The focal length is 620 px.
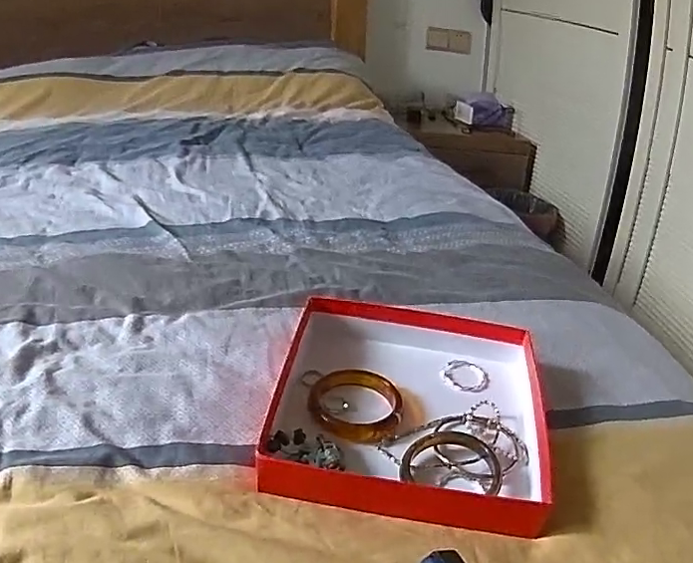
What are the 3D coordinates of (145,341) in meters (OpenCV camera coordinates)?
(-0.182, 0.053, 0.534)

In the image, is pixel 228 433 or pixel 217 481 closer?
pixel 217 481

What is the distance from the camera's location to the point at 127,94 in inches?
57.53

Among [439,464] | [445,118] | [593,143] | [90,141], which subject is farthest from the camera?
[445,118]

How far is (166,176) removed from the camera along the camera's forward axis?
3.218 ft

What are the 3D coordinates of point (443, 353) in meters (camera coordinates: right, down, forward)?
(0.090, 0.064, 0.562)

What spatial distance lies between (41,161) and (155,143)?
22.9 cm

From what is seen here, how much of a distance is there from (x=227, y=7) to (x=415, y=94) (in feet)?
2.406

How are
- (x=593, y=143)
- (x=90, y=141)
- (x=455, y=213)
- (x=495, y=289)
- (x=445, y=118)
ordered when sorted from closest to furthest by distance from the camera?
1. (x=495, y=289)
2. (x=455, y=213)
3. (x=90, y=141)
4. (x=593, y=143)
5. (x=445, y=118)

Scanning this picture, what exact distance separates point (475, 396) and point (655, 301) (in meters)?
1.141

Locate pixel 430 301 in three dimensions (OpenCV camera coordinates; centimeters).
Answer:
(9.0, 1.9, 65.4)

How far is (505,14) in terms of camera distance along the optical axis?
201.3 cm

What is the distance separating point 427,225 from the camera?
2.840 feet

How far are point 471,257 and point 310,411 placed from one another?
37.9 cm

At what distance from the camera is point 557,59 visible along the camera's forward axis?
1.752 m

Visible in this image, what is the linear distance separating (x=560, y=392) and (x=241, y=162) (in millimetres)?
723

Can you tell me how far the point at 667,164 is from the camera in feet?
4.471

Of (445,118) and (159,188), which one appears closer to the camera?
(159,188)

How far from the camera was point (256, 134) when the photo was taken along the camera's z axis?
1283 millimetres

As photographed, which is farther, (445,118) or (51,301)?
(445,118)

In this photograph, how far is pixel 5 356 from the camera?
49.3 cm

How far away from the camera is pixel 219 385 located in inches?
19.25

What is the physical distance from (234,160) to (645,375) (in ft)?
2.538
